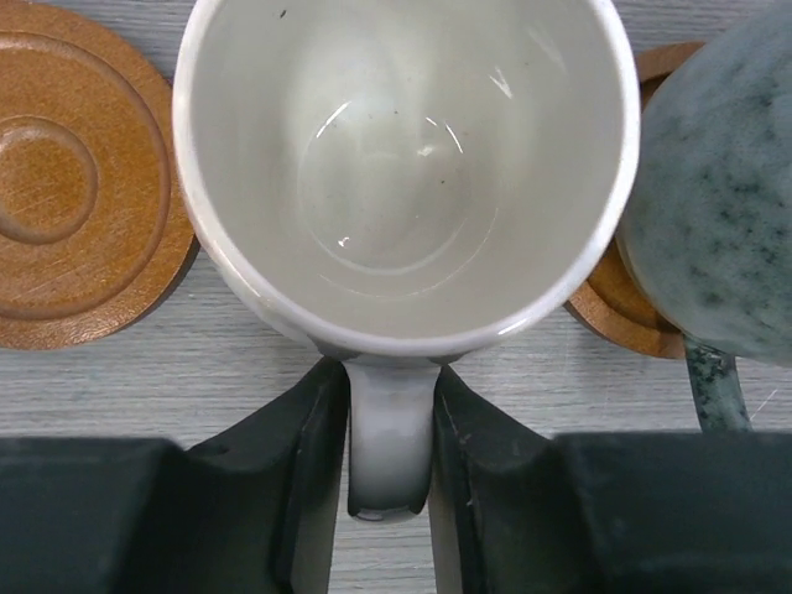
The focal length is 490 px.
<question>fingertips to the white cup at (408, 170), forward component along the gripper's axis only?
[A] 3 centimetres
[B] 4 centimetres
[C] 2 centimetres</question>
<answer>B</answer>
